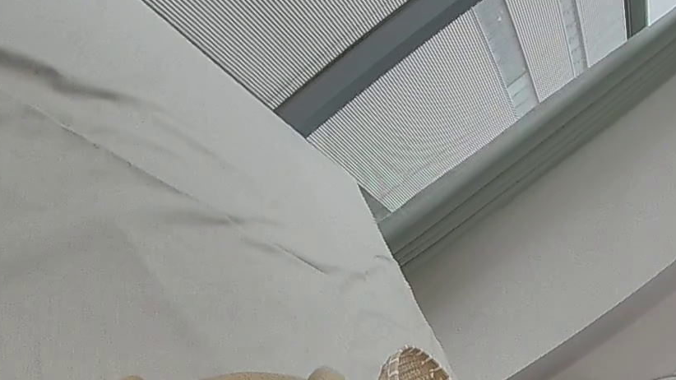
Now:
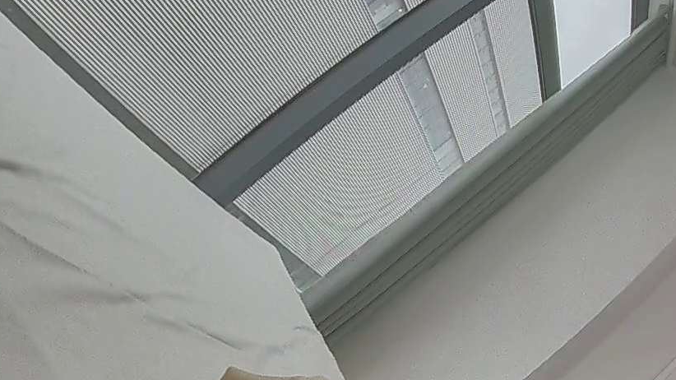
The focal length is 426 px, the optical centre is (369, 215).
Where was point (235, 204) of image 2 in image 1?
[312, 137]
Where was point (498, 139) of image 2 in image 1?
[576, 78]
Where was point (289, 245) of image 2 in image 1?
[362, 179]
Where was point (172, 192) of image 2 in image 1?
[257, 123]
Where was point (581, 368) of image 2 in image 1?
[645, 320]
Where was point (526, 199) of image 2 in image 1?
[604, 140]
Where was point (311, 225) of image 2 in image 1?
[383, 160]
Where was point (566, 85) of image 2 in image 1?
[651, 23]
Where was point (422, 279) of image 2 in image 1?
[494, 216]
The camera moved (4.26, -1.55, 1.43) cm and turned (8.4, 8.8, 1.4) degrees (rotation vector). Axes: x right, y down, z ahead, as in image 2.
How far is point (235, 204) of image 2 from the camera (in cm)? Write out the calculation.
Match in image 1: (312, 137)
Lens distortion: small
Without the rotation = (312, 137) rotated by (-8.4, -8.8, -1.4) degrees = (244, 201)
Disparity in x = 244 - 235 = 9 px, too small to triangulate
Depth: about 155.9 cm
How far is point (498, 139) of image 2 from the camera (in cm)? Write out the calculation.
Match in image 1: (576, 78)
Lens distortion: too large to triangulate
Depth: about 205.7 cm
